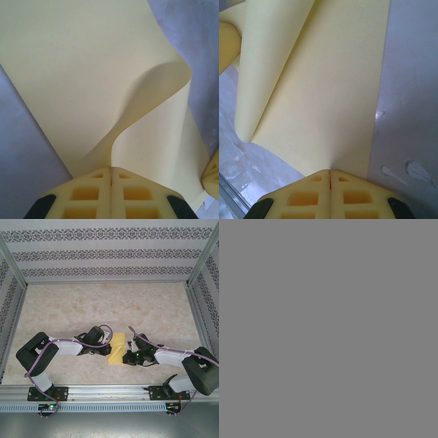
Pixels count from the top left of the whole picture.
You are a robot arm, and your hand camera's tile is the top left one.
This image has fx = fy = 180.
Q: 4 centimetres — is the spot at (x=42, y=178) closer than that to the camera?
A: nope
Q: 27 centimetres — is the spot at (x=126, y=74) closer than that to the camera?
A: yep
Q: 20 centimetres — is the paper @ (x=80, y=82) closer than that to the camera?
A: yep
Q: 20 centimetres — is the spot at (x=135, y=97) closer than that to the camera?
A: yep
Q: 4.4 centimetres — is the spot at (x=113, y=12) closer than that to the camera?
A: nope
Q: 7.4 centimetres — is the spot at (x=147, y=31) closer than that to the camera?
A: nope
